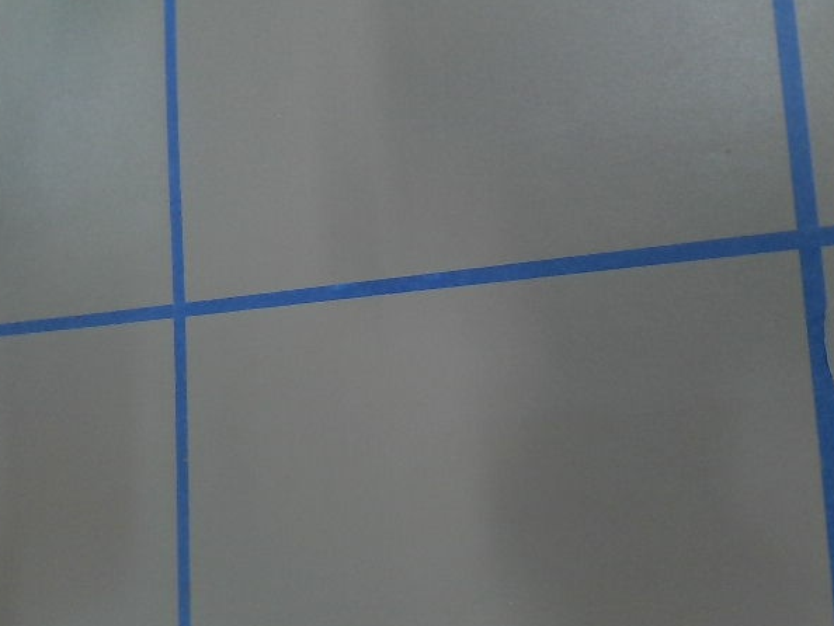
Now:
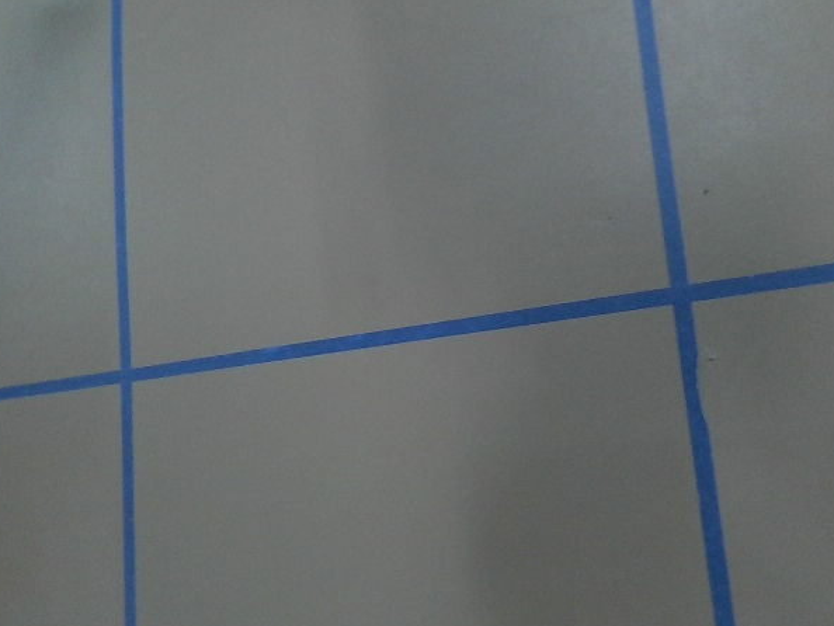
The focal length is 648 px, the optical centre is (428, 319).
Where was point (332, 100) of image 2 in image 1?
[412, 16]
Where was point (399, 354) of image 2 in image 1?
[481, 296]
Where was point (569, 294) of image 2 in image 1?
[678, 234]
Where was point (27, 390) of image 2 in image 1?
[71, 325]
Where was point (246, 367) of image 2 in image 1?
[310, 306]
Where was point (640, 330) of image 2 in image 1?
[760, 276]
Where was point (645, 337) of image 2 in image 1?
[764, 284]
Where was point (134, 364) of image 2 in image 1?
[188, 298]
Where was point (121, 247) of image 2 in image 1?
[174, 175]
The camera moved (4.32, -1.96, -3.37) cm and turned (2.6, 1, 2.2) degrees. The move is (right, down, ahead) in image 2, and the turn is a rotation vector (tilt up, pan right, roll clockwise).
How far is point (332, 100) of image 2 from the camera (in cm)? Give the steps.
Match in image 1: (412, 16)
Lens distortion: small
With the camera's turn undone = (412, 16) rotated by (-2.6, -1, -2.2) degrees = (390, 52)
Parallax in x = 390 − 332 = 58 px
Pixels from centre = 390 − 428 = -38 px
Depth = (focal length × move right − pixels from centre × move ahead) ÷ parallax = (648 × 4.32 − (-38) × (-3.37)) ÷ 58 = (2799.36 − 128.06) ÷ 58 = 2671.3 ÷ 58 = 46.1 cm
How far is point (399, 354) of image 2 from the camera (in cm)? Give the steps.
Match in image 1: (481, 296)
Lens distortion: small
With the camera's turn undone = (481, 296) rotated by (-2.6, -1, -2.2) degrees = (469, 324)
Parallax in x = 469 − 399 = 70 px
Pixels from centre = 469 − 428 = 41 px
Depth = (focal length × move right − pixels from centre × move ahead) ÷ parallax = (648 × 4.32 − 41 × (-3.37)) ÷ 70 = (2799.36 − (-138.17)) ÷ 70 = 2937.53 ÷ 70 = 42.0 cm
